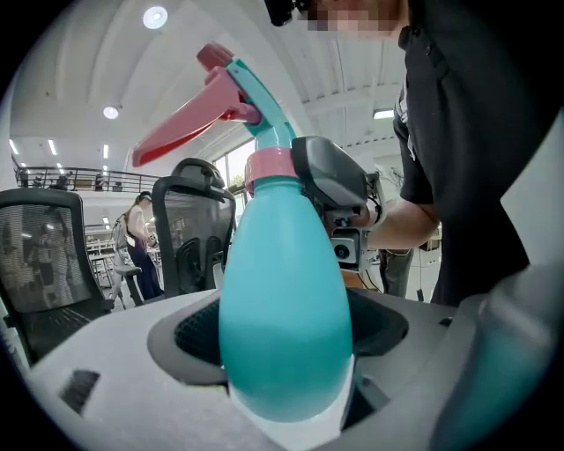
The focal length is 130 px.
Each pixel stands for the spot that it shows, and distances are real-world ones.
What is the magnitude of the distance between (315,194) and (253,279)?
2.44 inches

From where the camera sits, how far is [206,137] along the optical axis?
458.8 centimetres

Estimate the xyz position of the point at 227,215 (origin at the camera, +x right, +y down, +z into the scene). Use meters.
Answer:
(-0.327, -0.060, 0.758)

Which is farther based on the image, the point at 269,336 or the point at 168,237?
the point at 168,237

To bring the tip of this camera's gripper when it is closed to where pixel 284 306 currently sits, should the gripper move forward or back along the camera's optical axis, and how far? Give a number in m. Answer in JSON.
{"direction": "back", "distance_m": 0.052}

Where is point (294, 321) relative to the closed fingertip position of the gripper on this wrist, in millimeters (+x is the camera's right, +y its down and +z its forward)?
(-2, -7, -54)

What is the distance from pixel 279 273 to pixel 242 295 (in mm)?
25

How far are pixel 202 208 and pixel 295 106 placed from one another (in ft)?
6.36

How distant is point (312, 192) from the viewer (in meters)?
0.09

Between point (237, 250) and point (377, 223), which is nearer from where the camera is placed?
point (237, 250)

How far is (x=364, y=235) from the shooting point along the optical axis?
0.14m

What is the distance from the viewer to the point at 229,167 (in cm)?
533.2

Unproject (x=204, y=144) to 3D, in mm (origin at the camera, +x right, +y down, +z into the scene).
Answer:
(-3344, -3430, 4665)

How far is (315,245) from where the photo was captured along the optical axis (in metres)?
0.08

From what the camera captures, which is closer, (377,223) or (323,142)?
(323,142)

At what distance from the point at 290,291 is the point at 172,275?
0.58m

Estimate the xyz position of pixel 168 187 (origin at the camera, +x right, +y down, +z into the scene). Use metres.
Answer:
(-0.396, -0.133, 0.370)

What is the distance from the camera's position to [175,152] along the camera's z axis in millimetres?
4151

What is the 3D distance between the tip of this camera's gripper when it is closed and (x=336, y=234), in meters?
0.08

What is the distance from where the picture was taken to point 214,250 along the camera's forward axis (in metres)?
0.67

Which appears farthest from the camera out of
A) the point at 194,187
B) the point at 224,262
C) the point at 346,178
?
the point at 224,262

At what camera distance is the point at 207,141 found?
15.006 ft

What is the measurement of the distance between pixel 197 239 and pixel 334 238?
2.030ft

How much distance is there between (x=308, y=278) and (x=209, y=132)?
6.71m

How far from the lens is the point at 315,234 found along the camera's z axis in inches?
3.19

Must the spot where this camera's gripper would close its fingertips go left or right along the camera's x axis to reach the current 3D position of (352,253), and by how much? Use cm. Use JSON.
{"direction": "right", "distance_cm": 6.6}

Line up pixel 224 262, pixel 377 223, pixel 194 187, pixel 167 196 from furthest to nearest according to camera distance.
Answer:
pixel 224 262 → pixel 194 187 → pixel 167 196 → pixel 377 223
